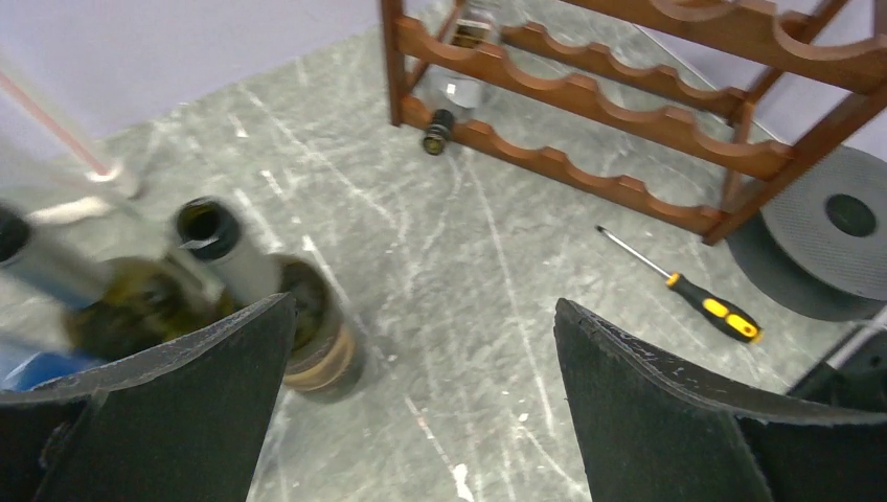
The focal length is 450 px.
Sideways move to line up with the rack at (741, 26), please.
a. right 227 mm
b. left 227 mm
a
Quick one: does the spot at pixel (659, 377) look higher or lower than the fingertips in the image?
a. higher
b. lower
b
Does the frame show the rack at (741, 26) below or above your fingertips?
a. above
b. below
a
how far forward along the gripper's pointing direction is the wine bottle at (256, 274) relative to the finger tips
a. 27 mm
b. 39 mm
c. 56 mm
c
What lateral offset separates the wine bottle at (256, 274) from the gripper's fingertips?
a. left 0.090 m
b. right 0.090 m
a
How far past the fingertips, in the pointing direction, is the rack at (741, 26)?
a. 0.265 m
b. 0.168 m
a
